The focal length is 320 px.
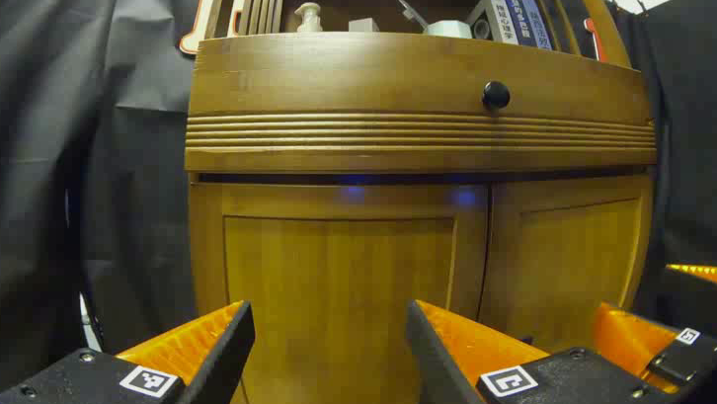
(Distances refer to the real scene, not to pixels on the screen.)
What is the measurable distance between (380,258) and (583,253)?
224mm

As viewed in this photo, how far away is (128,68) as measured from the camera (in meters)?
0.45

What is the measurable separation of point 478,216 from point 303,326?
18.5cm

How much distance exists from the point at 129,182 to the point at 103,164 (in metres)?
0.06

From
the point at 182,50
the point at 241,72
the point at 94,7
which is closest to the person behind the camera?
the point at 241,72

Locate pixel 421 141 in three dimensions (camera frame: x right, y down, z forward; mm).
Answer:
(50, -53, 243)

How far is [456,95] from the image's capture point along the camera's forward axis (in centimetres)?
24.4

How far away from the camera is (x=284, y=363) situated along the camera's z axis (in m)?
0.26

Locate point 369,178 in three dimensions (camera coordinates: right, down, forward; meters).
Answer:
(0.009, -0.021, 0.248)

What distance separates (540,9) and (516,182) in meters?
0.50

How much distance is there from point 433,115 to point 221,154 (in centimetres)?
17.3

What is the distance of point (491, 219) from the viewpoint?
26.3 cm

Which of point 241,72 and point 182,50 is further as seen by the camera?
point 182,50

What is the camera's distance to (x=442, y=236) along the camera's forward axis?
0.857 ft

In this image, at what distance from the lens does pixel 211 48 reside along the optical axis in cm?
22.1

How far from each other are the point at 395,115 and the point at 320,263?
14.7cm

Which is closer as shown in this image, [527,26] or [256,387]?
[256,387]

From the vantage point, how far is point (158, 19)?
0.51 meters

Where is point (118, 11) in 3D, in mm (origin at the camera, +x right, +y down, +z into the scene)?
(-538, -468, 426)

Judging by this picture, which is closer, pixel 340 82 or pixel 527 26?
pixel 340 82

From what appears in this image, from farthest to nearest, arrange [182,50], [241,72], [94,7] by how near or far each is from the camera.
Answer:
[182,50] > [94,7] > [241,72]

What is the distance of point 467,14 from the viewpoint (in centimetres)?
62.2

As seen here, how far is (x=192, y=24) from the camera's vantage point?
22.22 inches
